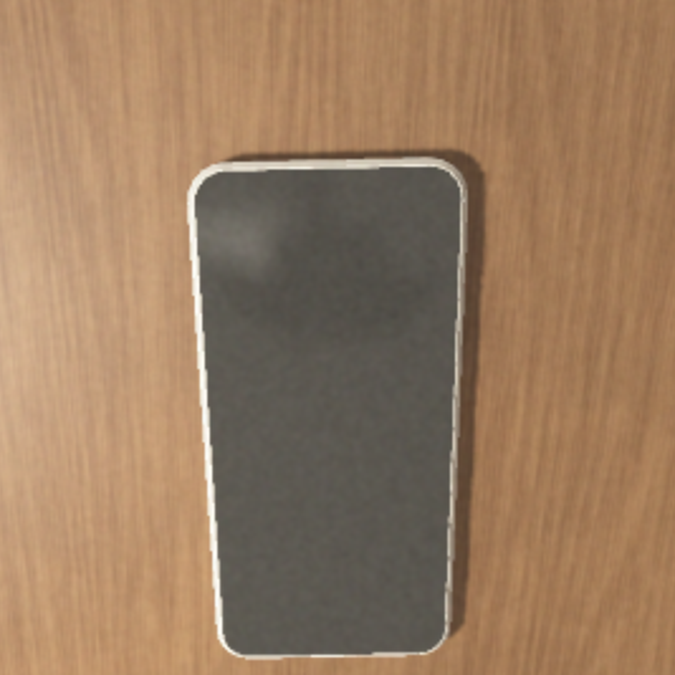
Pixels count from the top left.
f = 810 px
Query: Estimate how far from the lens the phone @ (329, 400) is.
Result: ~9.0 inches
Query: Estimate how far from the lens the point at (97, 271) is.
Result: ~8.9 inches
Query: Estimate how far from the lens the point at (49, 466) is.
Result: ~9.5 inches
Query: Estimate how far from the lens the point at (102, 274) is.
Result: ~8.9 inches
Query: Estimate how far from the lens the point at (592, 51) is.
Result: ~8.5 inches
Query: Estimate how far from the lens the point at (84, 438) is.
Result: ~9.4 inches
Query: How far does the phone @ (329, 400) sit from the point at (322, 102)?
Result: ~3.2 inches
